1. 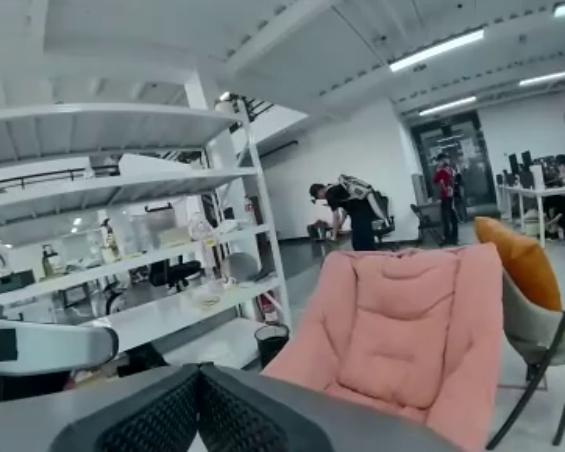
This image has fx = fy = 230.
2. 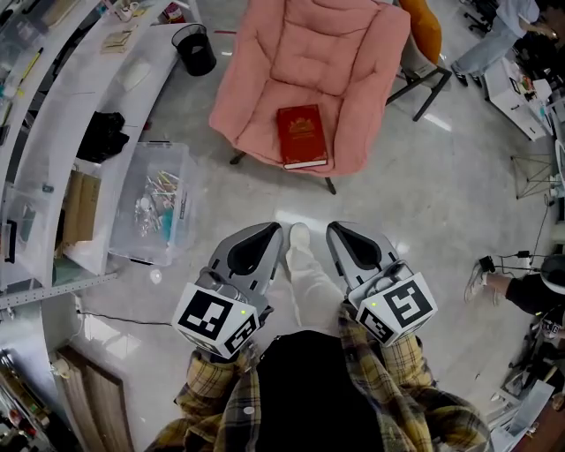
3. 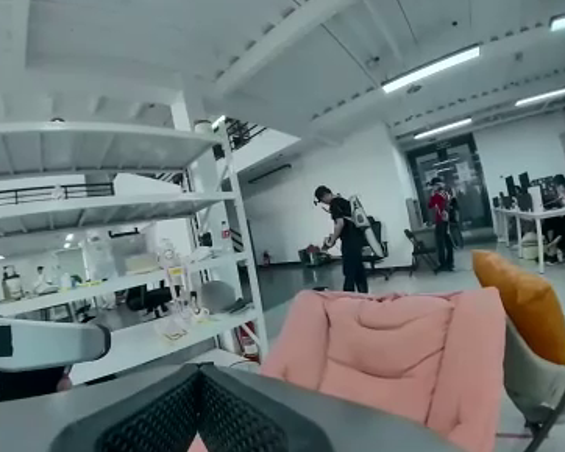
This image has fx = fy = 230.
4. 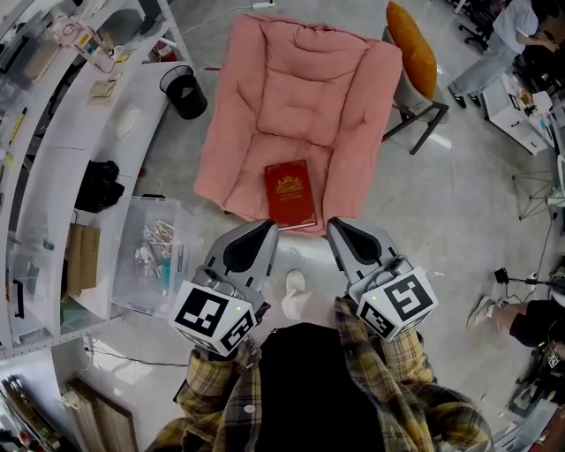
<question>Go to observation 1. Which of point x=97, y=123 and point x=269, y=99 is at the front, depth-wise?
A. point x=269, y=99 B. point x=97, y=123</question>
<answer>B. point x=97, y=123</answer>
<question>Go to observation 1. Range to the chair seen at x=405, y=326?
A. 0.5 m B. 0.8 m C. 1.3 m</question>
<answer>B. 0.8 m</answer>
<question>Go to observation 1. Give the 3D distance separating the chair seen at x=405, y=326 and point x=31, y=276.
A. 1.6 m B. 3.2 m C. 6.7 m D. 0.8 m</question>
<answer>A. 1.6 m</answer>
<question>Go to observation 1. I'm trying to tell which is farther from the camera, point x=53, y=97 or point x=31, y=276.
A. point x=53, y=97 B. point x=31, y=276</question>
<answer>A. point x=53, y=97</answer>
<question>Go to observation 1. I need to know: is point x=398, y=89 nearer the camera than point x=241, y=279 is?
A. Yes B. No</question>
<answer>B. No</answer>
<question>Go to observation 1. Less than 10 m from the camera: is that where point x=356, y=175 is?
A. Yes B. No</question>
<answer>A. Yes</answer>
